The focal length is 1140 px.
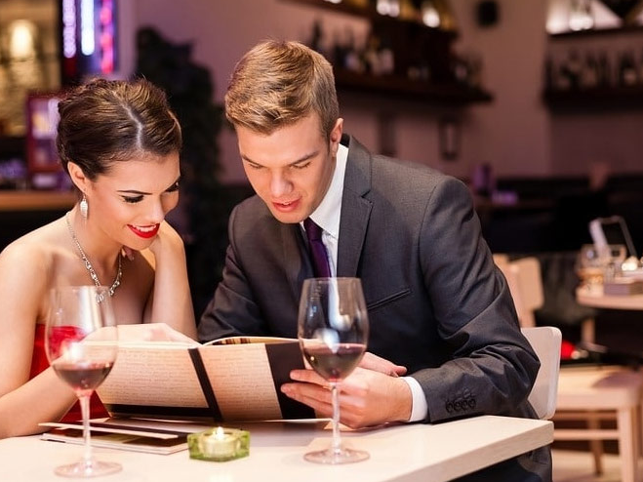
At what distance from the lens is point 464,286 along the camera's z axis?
2.10 m

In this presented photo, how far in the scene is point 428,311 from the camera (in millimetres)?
2213

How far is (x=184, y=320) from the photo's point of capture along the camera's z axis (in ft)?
8.31

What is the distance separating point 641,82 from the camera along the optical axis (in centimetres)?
1223

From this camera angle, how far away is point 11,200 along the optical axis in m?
7.59

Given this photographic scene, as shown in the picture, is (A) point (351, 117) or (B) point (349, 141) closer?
(B) point (349, 141)

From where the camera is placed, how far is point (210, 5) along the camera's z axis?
8.88m

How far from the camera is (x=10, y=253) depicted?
2276mm

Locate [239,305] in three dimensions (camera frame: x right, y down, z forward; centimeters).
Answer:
(-17, 13, 236)

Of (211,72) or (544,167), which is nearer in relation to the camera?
(211,72)

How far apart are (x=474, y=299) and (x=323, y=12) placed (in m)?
8.16

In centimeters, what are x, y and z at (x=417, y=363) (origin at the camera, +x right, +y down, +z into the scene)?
(19, 24, 225)

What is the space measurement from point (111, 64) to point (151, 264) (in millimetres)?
6409

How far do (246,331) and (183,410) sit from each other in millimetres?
501

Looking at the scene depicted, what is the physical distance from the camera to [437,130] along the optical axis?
12.2 m

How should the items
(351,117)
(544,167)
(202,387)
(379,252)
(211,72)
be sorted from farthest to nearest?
(544,167)
(351,117)
(211,72)
(379,252)
(202,387)

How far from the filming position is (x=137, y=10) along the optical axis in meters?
8.70

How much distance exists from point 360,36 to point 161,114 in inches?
332

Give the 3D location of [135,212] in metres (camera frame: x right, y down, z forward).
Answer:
(-0.36, -0.06, 2.23)

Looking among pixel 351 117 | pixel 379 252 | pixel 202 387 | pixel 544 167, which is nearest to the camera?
pixel 202 387

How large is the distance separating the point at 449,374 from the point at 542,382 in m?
0.50

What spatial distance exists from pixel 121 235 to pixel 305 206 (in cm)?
42

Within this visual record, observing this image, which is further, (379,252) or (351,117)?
(351,117)
